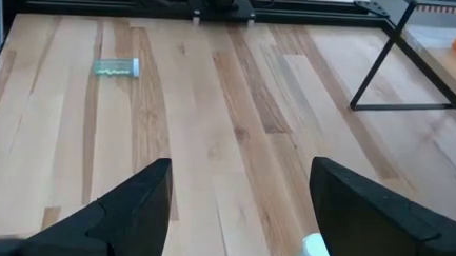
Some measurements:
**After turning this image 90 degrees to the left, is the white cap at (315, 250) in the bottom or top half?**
top

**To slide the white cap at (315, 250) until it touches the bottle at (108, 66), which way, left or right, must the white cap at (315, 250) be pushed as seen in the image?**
left

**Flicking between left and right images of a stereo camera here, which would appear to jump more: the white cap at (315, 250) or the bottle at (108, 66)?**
the white cap

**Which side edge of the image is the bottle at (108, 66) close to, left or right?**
left

